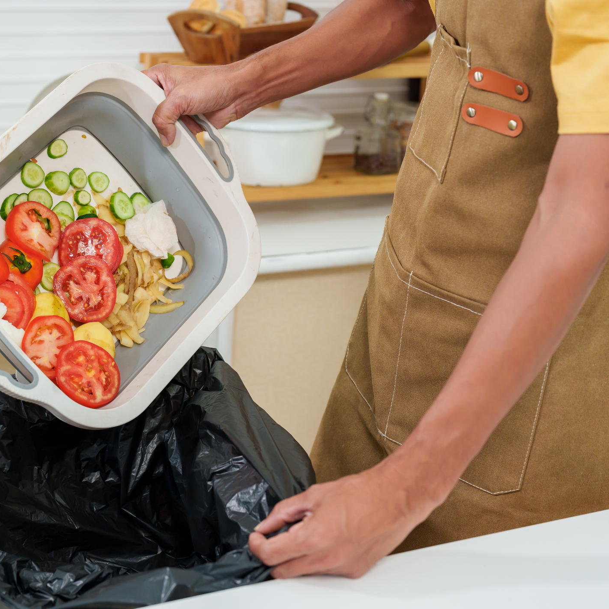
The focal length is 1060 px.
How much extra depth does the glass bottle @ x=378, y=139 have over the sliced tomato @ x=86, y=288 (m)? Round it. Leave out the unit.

0.7

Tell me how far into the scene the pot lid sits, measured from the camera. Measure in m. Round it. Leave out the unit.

1.7

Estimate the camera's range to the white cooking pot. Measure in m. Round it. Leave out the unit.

1.7

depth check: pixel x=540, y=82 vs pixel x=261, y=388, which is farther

pixel x=261, y=388

